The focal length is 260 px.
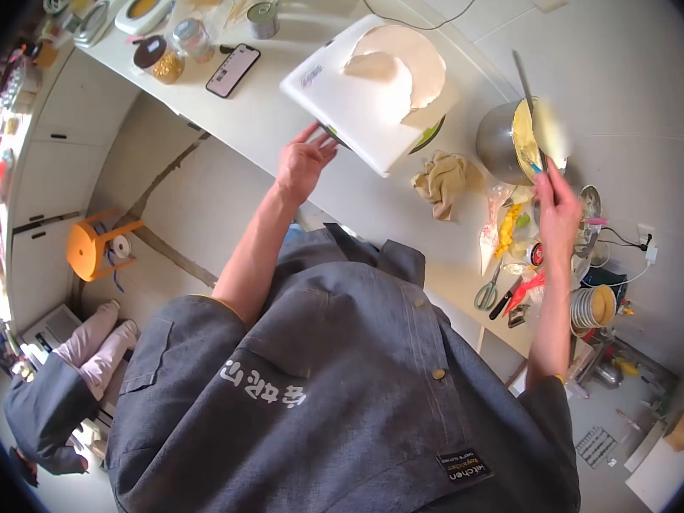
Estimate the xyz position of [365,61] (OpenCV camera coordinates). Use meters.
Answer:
(0.036, -0.328, 0.355)

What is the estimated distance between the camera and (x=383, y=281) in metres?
0.33

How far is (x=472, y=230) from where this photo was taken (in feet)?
2.26

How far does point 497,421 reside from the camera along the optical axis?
178 mm

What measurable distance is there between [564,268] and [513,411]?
0.21 m

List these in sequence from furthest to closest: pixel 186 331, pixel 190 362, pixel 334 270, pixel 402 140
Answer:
pixel 402 140
pixel 334 270
pixel 186 331
pixel 190 362

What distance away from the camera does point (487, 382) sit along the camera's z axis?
0.21 m

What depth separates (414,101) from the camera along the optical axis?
36.8 centimetres

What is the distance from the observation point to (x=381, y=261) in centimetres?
48.5

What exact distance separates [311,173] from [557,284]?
0.43m

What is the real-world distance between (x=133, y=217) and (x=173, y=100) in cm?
113.0

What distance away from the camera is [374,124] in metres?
0.44

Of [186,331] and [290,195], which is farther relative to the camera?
[290,195]

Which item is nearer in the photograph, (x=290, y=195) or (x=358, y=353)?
(x=358, y=353)

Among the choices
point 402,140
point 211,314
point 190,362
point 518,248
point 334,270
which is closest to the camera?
point 190,362

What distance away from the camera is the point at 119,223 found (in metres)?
1.21

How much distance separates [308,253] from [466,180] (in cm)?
47.4

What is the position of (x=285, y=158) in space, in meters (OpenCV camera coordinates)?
(-0.093, -0.159, 0.403)

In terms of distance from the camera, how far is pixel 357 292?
31.9 centimetres

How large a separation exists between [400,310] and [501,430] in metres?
0.18

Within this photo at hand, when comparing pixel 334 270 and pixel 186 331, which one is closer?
pixel 186 331

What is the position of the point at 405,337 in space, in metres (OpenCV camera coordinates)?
(0.067, 0.087, 0.268)

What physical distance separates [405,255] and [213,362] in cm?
40.3
